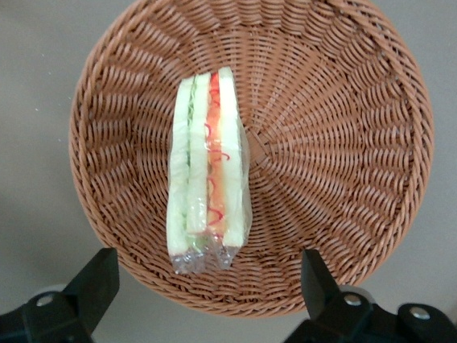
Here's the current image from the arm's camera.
To bring the jaws onto the sandwich @ [207, 171] vertically in the wrist view, the gripper should travel 1.3 inches up.
The lateral offset of the sandwich @ [207, 171] from the gripper fingertips is 0.2 inches left.
The axial distance from the jaws to the basket @ [338, 133] is 5.0 inches.
Depth-wise, along the approach, the sandwich @ [207, 171] lies in front of the fingers by 2.0 inches.
In the wrist camera view, aligning the jaws with the basket @ [338, 133] takes a move of 4.1 inches right and 2.0 inches up.
